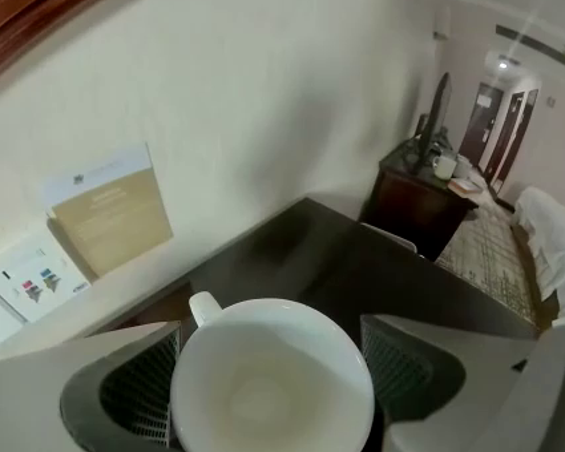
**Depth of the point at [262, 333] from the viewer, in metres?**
About 0.101 m.

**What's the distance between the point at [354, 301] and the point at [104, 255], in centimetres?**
Looks like 29.7 cm.

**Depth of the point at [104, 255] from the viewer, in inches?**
6.5 in.

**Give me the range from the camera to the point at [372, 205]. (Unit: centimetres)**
I'd say 107.5 cm.

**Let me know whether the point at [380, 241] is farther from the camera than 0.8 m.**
No.

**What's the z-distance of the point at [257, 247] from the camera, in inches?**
Depth: 12.1 in.

